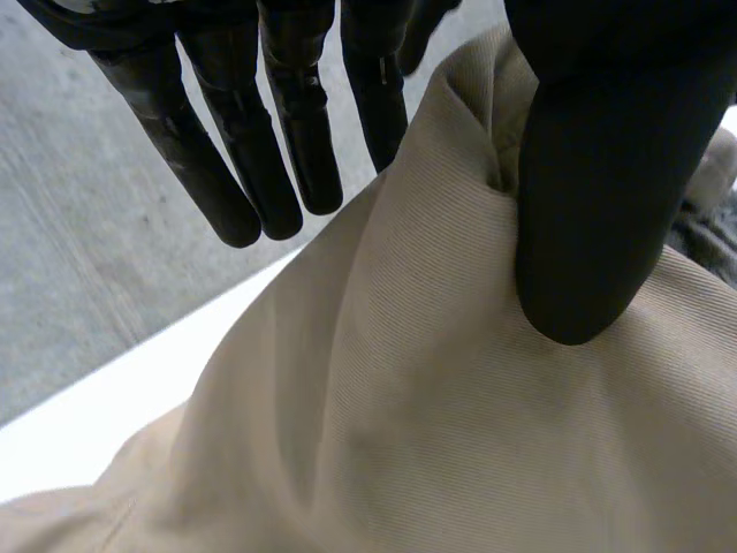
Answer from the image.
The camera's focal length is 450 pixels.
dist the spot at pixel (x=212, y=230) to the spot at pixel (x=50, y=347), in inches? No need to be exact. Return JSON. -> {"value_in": 11}
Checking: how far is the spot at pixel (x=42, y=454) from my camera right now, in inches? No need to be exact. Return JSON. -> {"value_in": 16}
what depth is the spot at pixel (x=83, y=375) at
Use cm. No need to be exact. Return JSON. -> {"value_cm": 59}
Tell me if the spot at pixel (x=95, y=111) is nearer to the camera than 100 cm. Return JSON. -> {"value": true}
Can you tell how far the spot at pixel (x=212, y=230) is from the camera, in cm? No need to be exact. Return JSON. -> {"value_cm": 71}
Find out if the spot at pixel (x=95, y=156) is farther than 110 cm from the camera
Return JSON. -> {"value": false}
